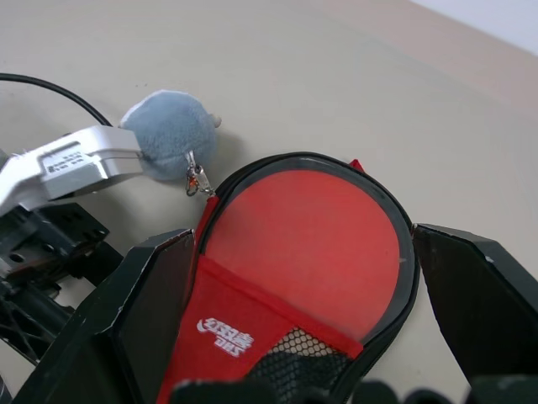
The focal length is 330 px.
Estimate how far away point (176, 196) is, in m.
0.285
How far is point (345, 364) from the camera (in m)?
0.233
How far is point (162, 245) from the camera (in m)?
0.081
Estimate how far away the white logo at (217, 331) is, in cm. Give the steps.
True size ≈ 3.8 cm
Opposite edges: (200, 320), (246, 349)
Size in pixels = √((246 - 200)² + (349 - 320)²) = 54 px
Distance = focal length × true size / size in pixels = 330 × 3.8 / 54 = 23.2 cm
